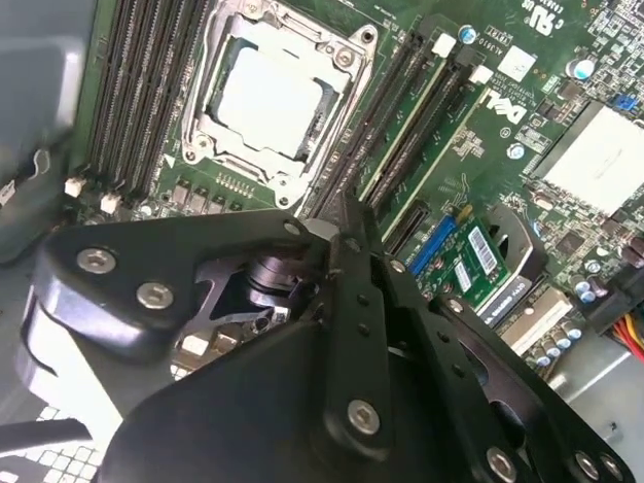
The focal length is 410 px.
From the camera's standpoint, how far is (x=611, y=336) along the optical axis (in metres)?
0.227

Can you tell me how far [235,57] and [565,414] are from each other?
18.6cm

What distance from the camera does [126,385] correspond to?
69 mm

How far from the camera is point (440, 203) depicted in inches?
8.82

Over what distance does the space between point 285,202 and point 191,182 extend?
54 millimetres

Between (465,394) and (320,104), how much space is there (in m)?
0.155

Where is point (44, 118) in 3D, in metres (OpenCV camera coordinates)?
(-0.138, -0.061, 0.200)

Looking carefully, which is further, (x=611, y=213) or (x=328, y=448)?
(x=611, y=213)

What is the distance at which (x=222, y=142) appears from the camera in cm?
21.1

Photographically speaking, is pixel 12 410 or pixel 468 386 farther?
pixel 12 410

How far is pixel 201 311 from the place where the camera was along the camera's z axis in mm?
97

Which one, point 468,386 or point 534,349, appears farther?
point 534,349

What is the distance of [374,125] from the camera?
0.667 feet

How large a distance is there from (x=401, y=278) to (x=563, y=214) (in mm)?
146

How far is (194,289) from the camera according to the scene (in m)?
0.081

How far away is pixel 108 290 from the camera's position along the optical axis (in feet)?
0.232

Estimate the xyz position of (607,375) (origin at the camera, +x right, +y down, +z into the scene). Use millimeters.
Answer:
(167, 78, 236)

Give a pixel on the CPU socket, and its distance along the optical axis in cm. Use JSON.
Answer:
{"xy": [267, 98], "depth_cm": 19.6}
